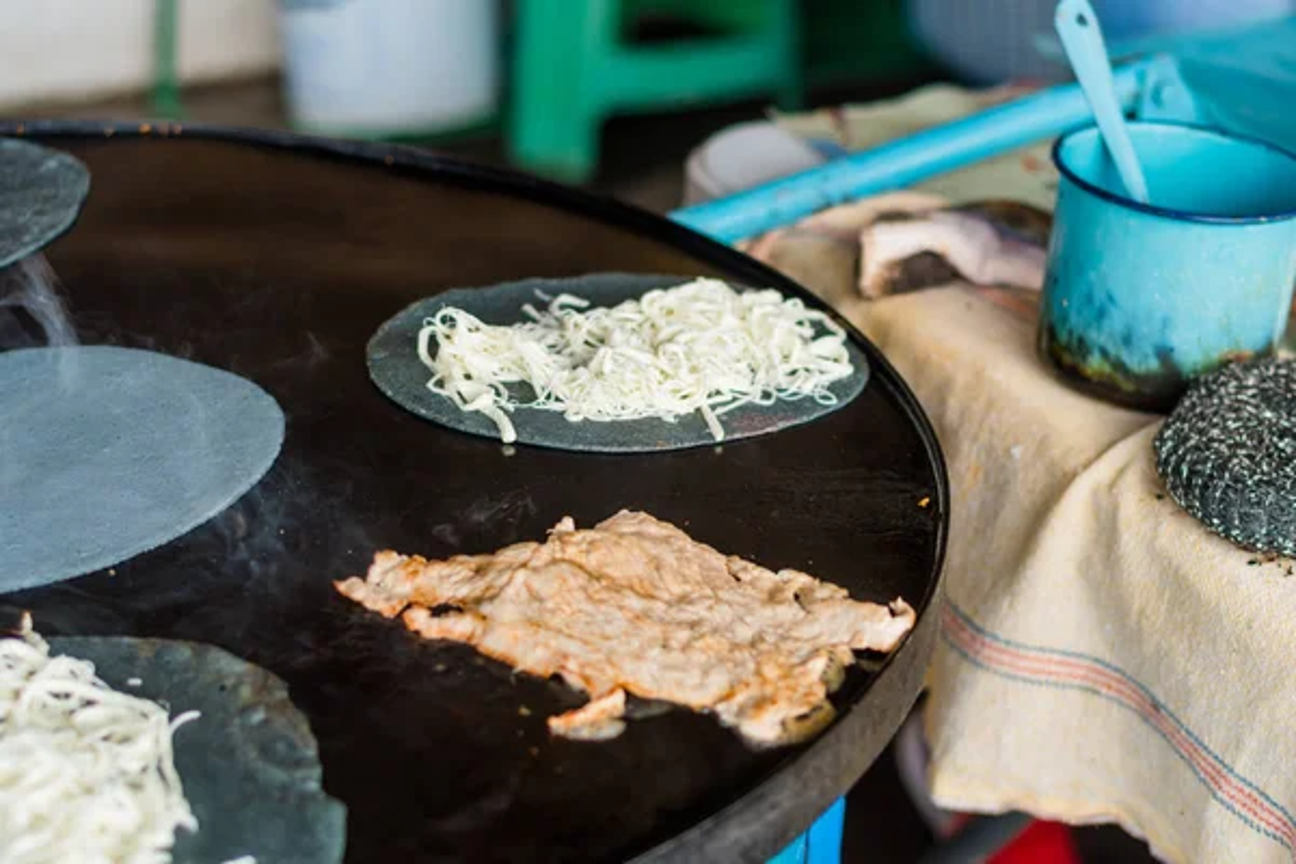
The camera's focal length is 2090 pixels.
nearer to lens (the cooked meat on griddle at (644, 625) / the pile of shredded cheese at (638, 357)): cooked meat on griddle
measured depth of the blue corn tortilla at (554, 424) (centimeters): 87
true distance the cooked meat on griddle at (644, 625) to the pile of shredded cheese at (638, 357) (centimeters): 16
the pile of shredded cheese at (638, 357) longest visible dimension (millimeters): 181
